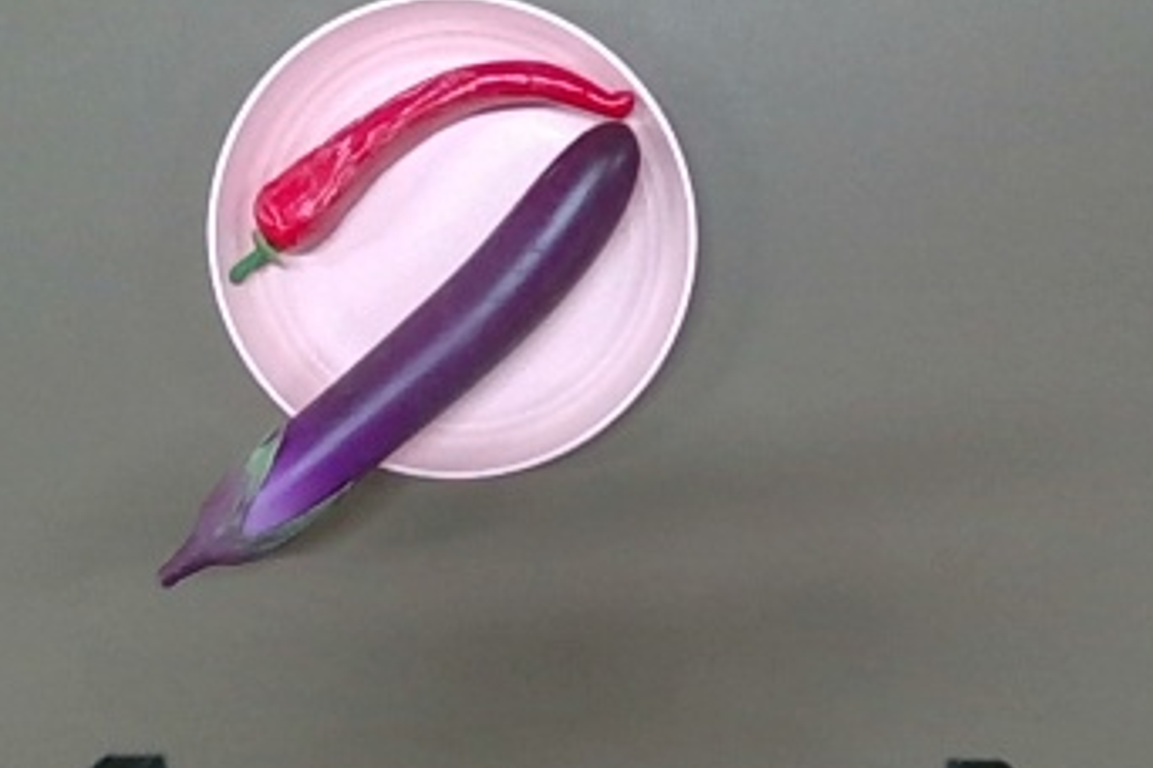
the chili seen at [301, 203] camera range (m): 0.528
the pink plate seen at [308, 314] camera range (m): 0.550
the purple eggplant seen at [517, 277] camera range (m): 0.517
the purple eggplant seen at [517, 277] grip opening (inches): 1.5
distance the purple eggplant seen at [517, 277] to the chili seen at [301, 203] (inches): 3.7
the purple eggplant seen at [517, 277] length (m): 0.232
